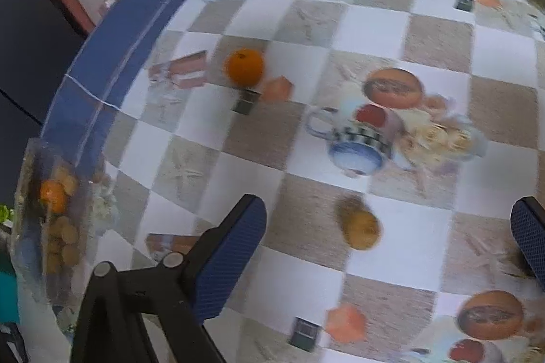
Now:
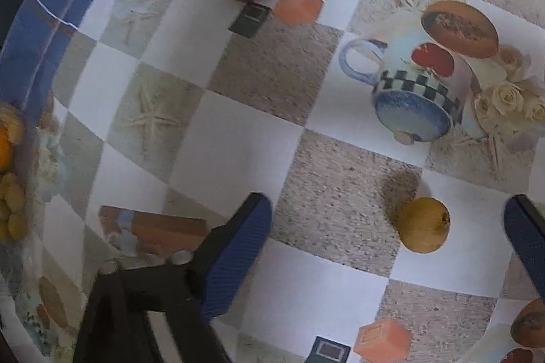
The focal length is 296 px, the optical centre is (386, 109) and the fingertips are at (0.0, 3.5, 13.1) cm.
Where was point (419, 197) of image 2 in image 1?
[356, 211]
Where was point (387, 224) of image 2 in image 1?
[342, 233]
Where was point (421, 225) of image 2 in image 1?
[354, 227]
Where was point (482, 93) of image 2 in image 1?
[408, 134]
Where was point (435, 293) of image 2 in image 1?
[382, 285]
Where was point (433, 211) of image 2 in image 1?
[363, 218]
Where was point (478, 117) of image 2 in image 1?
[406, 153]
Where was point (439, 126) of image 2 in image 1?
[375, 162]
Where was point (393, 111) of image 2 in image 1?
[342, 155]
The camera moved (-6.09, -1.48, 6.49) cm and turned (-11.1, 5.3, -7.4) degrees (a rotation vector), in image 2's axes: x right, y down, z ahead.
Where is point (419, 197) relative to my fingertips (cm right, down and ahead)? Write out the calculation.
Same point in image 1: (356, 211)
Lens distortion: small
Without the rotation = (356, 211) rotated by (11.1, -5.3, 7.4) degrees = (321, 145)
Shift in x = 321 - 419 = -98 px
Pixels from centre = 321 - 386 = -65 px
Depth = (focal length × move right - pixels from centre × move ahead) / shift = (296 × (-6.09) - (-65) × 6.49) / (-98) = (-1802.64 - (-421.85)) / (-98) = -1380.79 / (-98) = 14.1 cm
Right of the camera = (x - centre x) × depth / focal length = (419 - 386) × 14.1 / 296 = 1.6 cm
Down from the camera = (y - centre y) × depth / focal length = (197 - 109) × 14.1 / 296 = 4.2 cm
From the fingertips = (right, down, depth) - fingertips = (1.6, 4.2, 14.1) - (0.0, 3.5, 13.1) = (1.6, 0.7, 1.0) cm
Would closing now pinch that exact spot? maybe
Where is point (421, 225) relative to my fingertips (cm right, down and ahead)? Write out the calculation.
Same point in image 1: (354, 227)
Lens distortion: small
Without the rotation = (354, 227) rotated by (11.1, -5.3, 7.4) degrees = (318, 159)
Shift in x = 318 - 421 = -103 px
Pixels from centre = 318 - 386 = -68 px
Depth = (focal length × move right - pixels from centre × move ahead) / shift = (296 × (-6.09) - (-68) × 6.49) / (-103) = (-1802.64 - (-441.32)) / (-103) = -1361.32 / (-103) = 13.2 cm
Right of the camera ≈ 1.7 cm
Down from the camera ≈ 5.5 cm
From the fingertips = (right, down, depth) - fingertips = (1.7, 5.5, 13.2) - (0.0, 3.5, 13.1) = (1.7, 2.0, 0.1) cm
Would closing now pinch that exact spot? no
